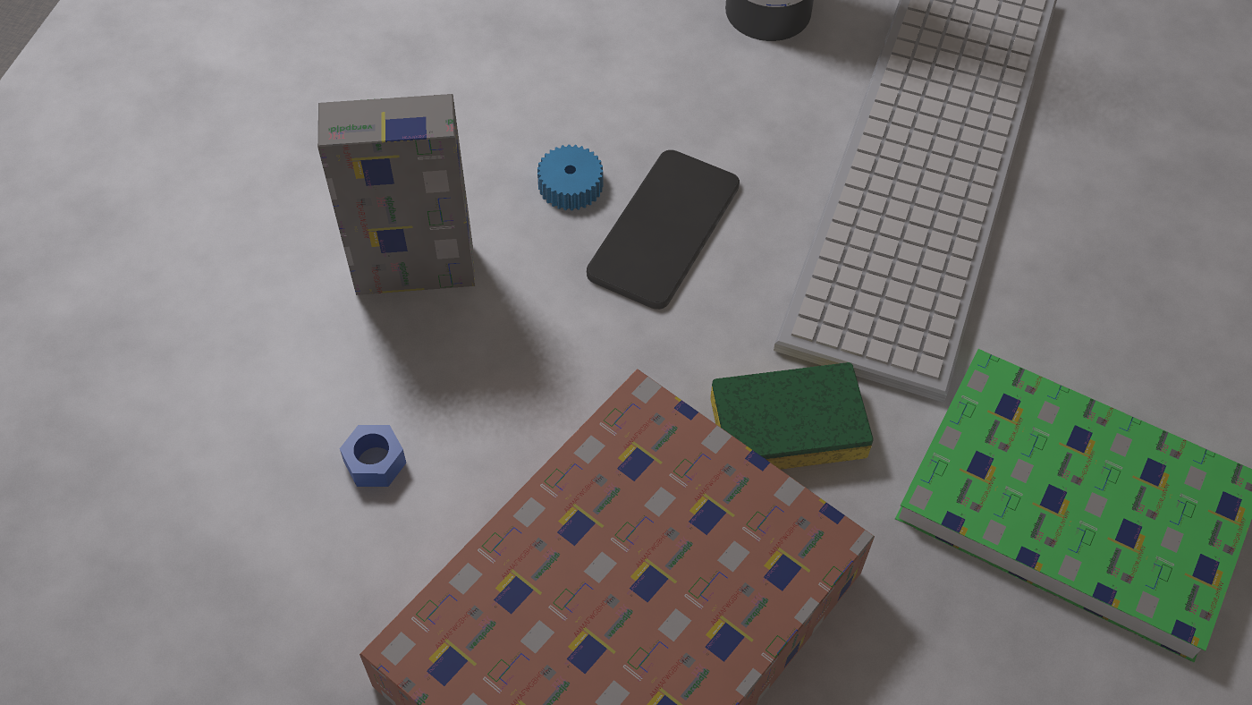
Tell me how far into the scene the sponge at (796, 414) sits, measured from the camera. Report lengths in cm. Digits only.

101.0

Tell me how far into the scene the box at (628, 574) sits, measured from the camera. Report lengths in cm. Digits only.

90.5

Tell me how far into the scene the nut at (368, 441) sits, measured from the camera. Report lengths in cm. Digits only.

101.2

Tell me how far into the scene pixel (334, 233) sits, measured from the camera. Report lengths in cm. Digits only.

112.2

